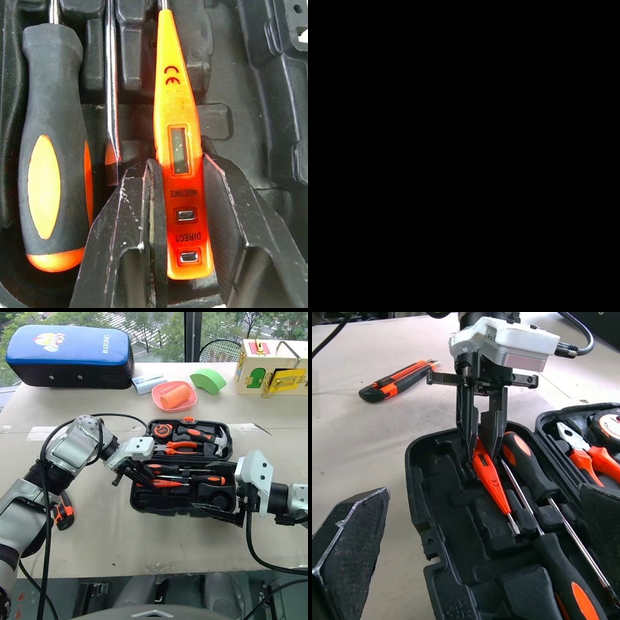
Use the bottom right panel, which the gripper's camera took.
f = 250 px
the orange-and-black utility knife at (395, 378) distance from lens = 37.1 cm
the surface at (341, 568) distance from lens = 6.1 cm
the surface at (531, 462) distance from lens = 24.6 cm
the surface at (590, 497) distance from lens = 9.2 cm
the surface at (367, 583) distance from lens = 7.5 cm
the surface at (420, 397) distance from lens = 36.3 cm
